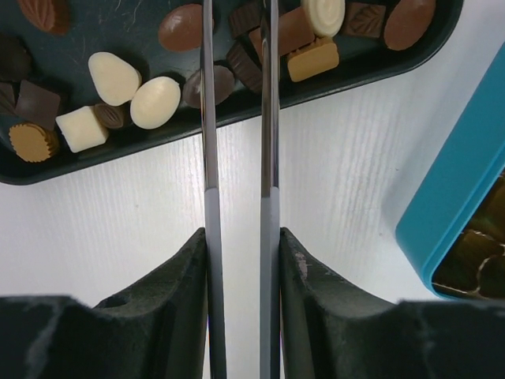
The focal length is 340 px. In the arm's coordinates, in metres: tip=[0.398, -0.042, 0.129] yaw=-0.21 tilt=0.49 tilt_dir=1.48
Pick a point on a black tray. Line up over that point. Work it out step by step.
Black tray: at (114, 24)
Where the gripper would land: (255, 155)
Gap right in the picture ≈ -0.093 m
Gap up in the picture ≈ 0.091 m
Picture right, in the arm's axes = (cos(yaw), sin(yaw)) = (cos(-0.21), sin(-0.21)) = (0.978, -0.208)
Picture up, in the arm's axes = (-sin(yaw), cos(yaw)) = (0.208, 0.978)
Move = gap right × picture right + gap up × picture up = -0.093 × (0.978, -0.208) + 0.091 × (0.208, 0.978) = (-0.072, 0.108) m
Goal = tip + move = (0.398, -0.042) + (-0.072, 0.108) = (0.326, 0.066) m
Length of the move = √((-0.072)² + 0.108²) = 0.130 m
Lined up to begin with (within 0.02 m)? 0.130 ≥ 0.02, so no
